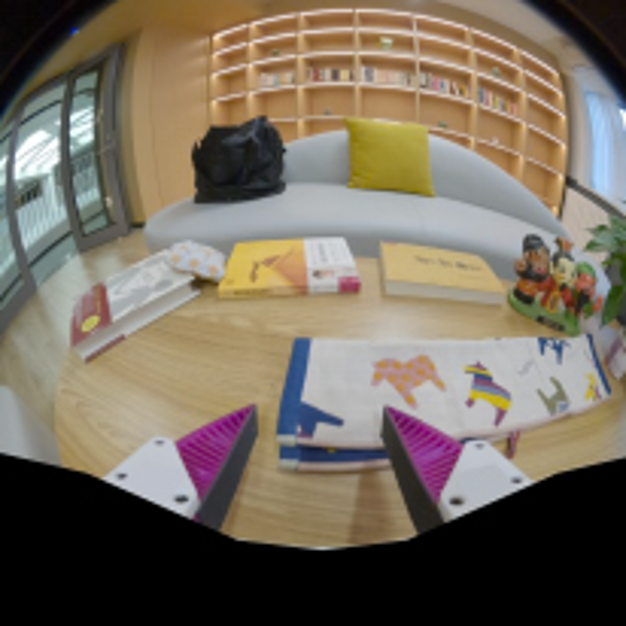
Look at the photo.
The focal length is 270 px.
Which one is closer to the lens, pixel (484, 132) or pixel (265, 433), in this image? Tell me briefly.
Pixel (265, 433) sits closer.
Which one is closer to the lens, pixel (442, 180) or pixel (171, 156), in this image? Tell me briefly.
Pixel (442, 180) sits closer.
Which one is closer to the lens, pixel (484, 466) or pixel (189, 144), in this image? Tell me briefly.
Pixel (484, 466) sits closer.
